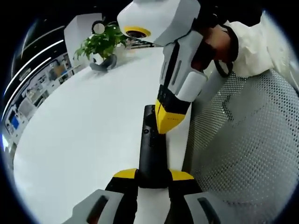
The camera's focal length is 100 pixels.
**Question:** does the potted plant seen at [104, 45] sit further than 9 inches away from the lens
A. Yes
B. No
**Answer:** A.

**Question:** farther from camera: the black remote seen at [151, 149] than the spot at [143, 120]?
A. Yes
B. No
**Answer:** B.

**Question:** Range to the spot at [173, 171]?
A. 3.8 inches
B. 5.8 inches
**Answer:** A.

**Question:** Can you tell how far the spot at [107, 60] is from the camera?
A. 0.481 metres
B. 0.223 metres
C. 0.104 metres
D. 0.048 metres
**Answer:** A.

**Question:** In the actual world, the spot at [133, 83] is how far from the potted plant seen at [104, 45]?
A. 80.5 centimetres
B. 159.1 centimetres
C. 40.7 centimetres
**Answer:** C.

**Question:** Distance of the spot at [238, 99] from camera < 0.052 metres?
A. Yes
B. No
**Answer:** B.

